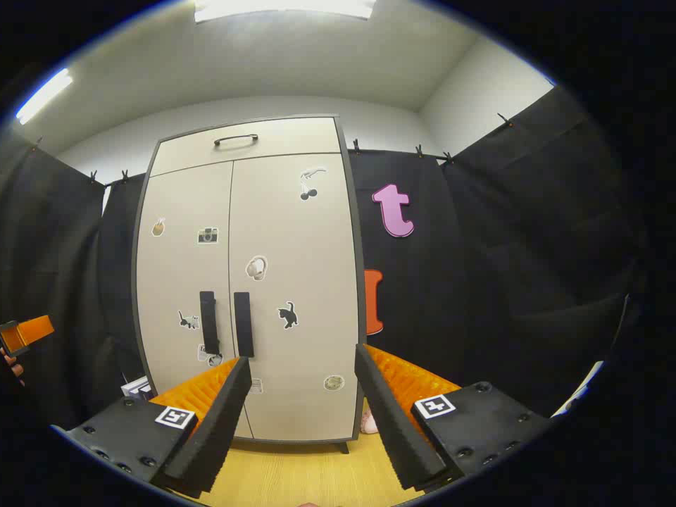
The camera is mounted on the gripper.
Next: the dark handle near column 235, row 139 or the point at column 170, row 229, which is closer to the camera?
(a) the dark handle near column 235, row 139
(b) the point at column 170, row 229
(b) the point at column 170, row 229
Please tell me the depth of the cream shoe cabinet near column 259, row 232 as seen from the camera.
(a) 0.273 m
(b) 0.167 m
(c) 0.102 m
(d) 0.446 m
(d) 0.446 m
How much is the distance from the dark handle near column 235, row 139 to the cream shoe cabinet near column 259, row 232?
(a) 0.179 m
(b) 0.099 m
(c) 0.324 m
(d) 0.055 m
(c) 0.324 m
